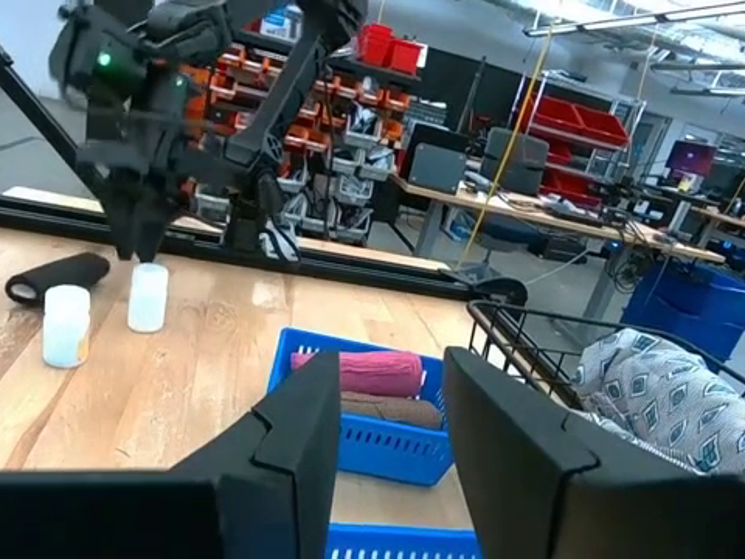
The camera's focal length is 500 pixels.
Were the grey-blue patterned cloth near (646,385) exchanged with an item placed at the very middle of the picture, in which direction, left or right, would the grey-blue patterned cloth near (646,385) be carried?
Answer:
Left.
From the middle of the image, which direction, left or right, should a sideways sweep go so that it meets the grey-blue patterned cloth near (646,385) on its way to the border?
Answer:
Right.
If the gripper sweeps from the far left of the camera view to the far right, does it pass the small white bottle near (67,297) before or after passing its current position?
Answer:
Before.
